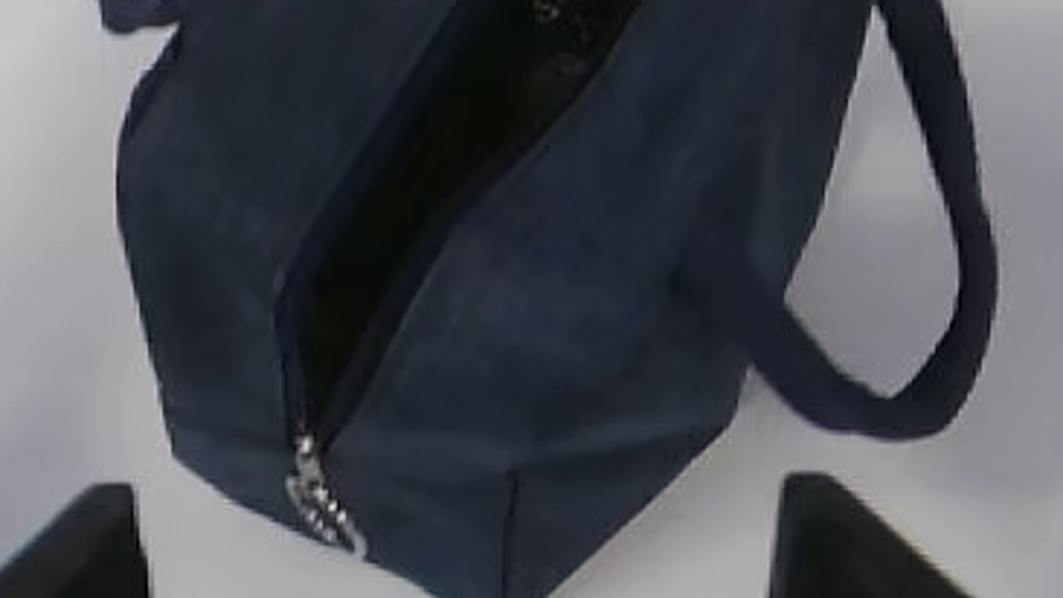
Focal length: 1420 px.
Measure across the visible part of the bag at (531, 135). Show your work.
True span ≈ 21.9 cm
Endpoints: (130, 260), (940, 8)
Span in pixels = √((940 - 130)² + (260 - 8)²) = 848 px
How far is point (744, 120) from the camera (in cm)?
34.9
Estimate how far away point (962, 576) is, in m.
0.457
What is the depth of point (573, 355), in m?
0.330
